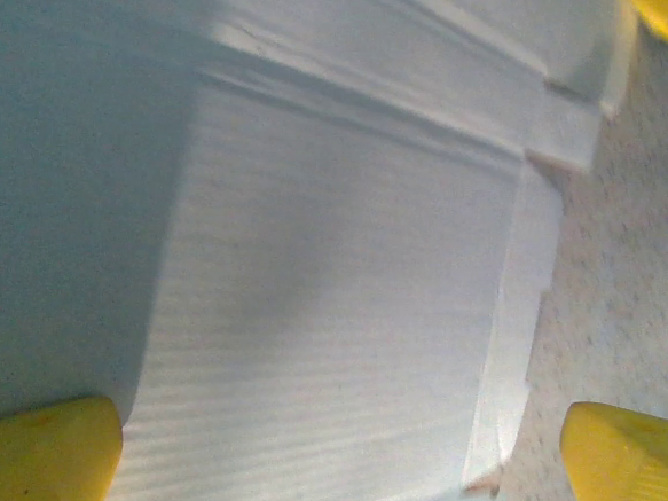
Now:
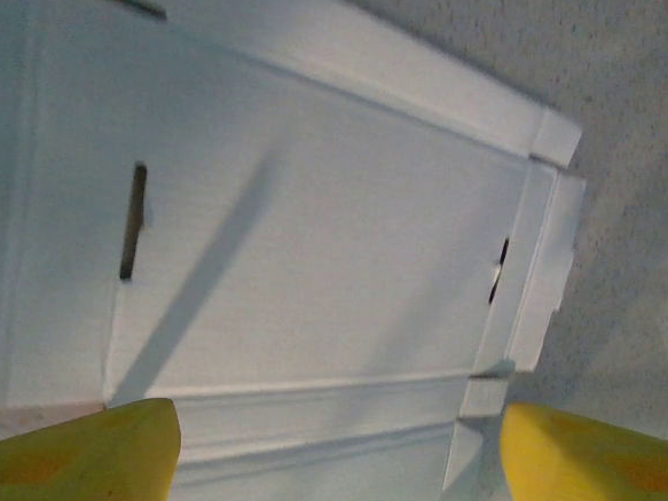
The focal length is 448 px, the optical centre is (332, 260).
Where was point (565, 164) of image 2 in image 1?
out of view
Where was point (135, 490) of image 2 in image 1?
on the gripper
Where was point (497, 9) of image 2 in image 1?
out of view
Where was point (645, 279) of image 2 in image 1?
out of view
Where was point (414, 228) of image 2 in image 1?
out of view
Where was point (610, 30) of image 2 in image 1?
out of view
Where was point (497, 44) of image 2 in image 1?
out of view
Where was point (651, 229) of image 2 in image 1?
out of view
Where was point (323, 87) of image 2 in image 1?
out of view
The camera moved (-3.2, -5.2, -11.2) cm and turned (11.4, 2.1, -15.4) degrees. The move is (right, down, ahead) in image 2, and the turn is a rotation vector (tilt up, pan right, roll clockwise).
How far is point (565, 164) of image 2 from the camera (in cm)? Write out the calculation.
Match in image 1: out of view, so can't triangulate
Estimated depth ≈ 28.9 cm
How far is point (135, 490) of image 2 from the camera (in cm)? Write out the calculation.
Match in image 1: it moves with the camera, so can't triangulate
Estimated depth ≈ 7.7 cm
